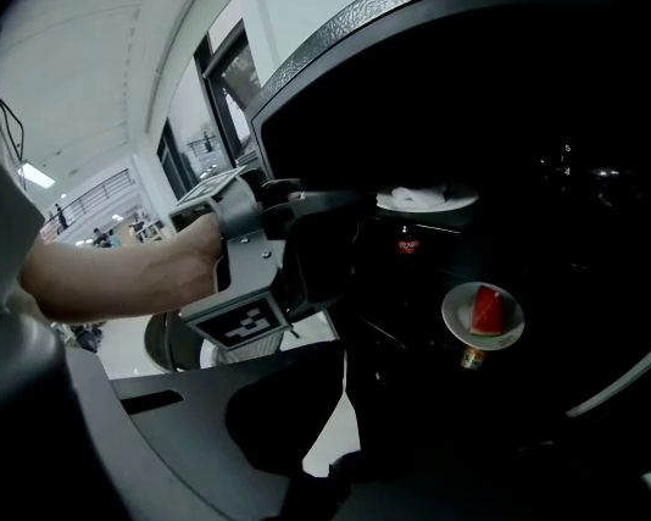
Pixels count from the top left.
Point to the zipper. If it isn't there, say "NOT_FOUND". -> NOT_FOUND
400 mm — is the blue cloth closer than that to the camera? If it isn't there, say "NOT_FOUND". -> NOT_FOUND
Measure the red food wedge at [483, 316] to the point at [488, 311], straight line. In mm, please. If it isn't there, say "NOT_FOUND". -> 10 mm
